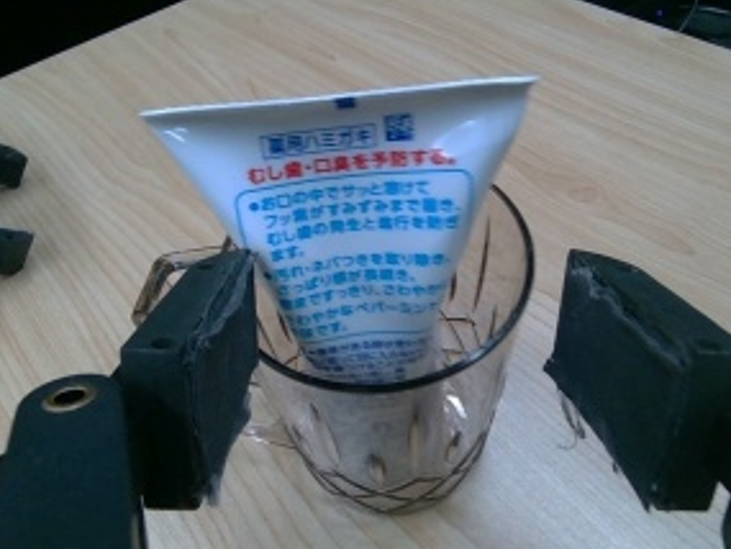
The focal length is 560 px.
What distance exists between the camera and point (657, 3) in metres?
1.532

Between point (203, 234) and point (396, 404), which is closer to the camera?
point (396, 404)

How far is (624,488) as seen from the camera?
0.193 m

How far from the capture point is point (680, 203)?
0.275 meters

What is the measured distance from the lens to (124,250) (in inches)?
11.27

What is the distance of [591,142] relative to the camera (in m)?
0.309

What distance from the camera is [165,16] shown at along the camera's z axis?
0.448 meters

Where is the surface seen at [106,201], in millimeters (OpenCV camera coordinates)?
(-145, -41, 311)

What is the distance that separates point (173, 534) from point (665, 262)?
0.764 feet

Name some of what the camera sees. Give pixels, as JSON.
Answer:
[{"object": "glass mug", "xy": [398, 398]}]

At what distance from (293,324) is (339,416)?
4.3 centimetres

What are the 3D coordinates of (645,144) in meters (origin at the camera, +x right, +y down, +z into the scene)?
(0.153, -0.071, 0.305)

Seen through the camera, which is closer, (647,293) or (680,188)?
(647,293)

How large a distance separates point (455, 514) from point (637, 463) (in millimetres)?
126

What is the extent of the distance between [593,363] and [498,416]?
131mm

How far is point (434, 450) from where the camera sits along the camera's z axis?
15.3cm

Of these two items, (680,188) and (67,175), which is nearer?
(680,188)

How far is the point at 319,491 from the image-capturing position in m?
0.200
